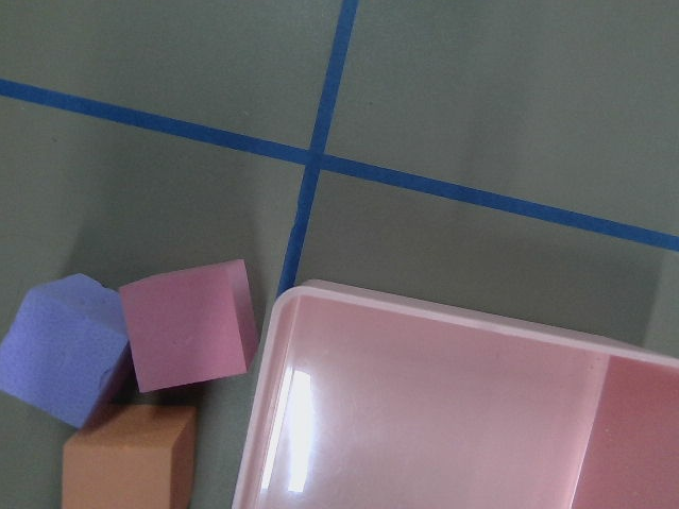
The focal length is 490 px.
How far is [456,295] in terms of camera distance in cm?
33.5

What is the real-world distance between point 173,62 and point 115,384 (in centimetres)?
20.3

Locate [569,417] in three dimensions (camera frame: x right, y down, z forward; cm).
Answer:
(16.1, 11.4, 34.3)

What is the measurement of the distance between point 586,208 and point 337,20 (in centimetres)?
20.9

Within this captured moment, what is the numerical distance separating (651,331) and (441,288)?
15.5 cm

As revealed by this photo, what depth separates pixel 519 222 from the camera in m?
0.333

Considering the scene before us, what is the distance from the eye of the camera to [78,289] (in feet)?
0.959

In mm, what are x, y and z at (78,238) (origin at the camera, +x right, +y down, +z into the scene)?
(-169, -10, 317)

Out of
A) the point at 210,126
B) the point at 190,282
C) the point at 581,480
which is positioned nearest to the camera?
the point at 190,282

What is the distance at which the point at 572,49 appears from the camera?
0.325 meters

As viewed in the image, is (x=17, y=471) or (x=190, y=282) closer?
(x=190, y=282)

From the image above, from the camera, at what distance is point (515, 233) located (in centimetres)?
33.4

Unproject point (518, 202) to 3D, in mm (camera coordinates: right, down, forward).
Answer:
(121, -35, 332)

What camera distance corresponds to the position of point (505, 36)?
0.322 m

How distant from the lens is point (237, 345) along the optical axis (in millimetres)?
268

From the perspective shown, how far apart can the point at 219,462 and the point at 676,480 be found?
28.0 cm

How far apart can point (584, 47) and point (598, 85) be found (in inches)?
1.06

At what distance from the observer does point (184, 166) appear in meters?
0.317

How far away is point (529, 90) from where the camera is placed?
326mm

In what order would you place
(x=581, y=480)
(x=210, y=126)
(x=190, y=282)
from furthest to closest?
(x=581, y=480) → (x=210, y=126) → (x=190, y=282)

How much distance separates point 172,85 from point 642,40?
31.3cm

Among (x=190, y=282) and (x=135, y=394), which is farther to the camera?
(x=135, y=394)
